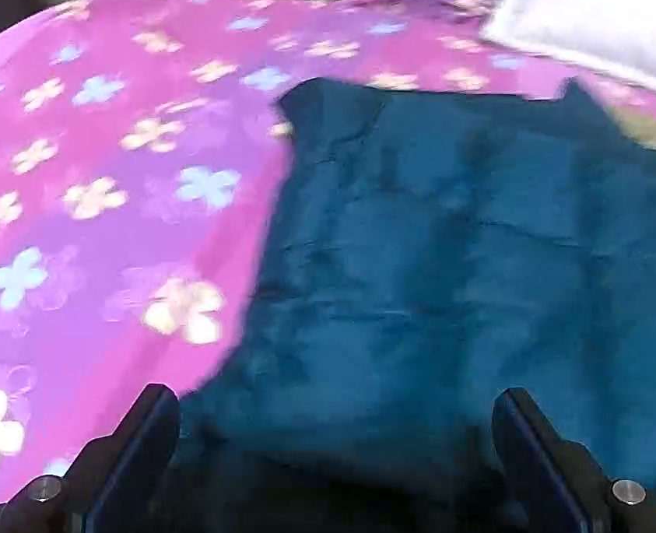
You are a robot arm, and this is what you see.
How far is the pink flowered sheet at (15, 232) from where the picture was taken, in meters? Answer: ~0.248 meters
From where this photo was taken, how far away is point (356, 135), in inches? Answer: ~8.4 inches
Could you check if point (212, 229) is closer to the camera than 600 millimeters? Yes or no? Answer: Yes
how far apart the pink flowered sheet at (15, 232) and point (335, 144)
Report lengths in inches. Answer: ~7.9 inches
